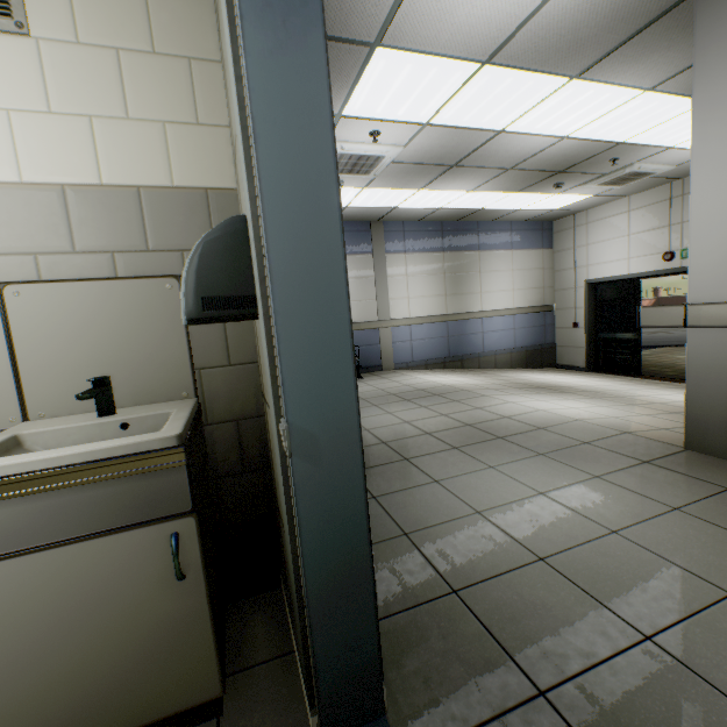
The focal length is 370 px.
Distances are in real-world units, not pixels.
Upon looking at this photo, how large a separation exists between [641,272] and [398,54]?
7.44 meters

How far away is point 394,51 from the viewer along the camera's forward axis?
2.92 m

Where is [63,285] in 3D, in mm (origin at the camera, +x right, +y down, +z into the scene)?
(-1139, -297, 1408)

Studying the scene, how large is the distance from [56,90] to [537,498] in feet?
10.2

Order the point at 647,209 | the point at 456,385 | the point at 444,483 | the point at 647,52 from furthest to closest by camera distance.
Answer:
the point at 647,209, the point at 456,385, the point at 647,52, the point at 444,483

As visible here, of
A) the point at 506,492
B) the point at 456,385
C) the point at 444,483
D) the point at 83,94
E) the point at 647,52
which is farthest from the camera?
the point at 456,385

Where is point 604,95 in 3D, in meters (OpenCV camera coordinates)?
(2.48, -2.75, 3.84)

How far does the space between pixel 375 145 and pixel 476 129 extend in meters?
1.19

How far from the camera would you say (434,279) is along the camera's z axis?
8791 millimetres

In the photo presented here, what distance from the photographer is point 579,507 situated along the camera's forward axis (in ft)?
7.45

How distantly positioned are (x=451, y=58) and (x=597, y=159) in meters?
3.83

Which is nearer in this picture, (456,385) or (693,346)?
(693,346)

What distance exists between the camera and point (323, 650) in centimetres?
107

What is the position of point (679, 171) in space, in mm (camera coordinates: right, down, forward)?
(5539, -3363, 6545)

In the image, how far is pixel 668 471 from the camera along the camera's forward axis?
263 centimetres

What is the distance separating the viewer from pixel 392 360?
338 inches

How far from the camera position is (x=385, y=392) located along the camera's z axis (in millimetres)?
6091

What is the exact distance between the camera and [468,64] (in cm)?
315

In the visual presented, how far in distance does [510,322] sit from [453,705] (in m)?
9.39

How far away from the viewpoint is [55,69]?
1.35m

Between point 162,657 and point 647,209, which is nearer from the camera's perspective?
point 162,657

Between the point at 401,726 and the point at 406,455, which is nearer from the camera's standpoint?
the point at 401,726

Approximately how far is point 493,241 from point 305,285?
940 centimetres
